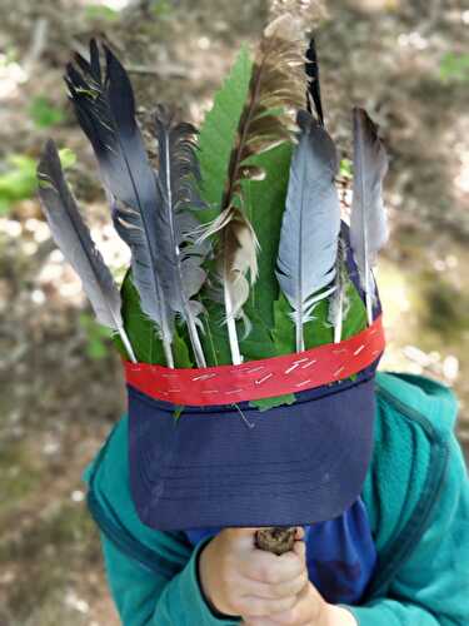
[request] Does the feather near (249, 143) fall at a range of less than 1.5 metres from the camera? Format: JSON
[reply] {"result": true}
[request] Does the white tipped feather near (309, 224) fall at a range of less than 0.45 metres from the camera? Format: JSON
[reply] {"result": false}
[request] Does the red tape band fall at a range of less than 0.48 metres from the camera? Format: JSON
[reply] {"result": false}
